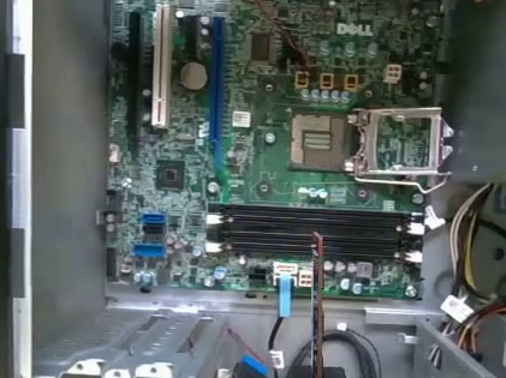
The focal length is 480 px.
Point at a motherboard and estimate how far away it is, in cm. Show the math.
Position in the image: (256, 84)
Endpoints: (109, 122), (433, 132)
Size in the image = sqrt((433 - 109)^2 + (132 - 122)^2) = 324 px
Real size ≈ 24.2 cm
Distance from the camera = focal length * real size / size in the image = 480 * 24.2 / 324 = 35.9 cm
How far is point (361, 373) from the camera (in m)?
0.390
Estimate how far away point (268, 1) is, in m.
0.347
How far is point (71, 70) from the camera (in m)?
0.298
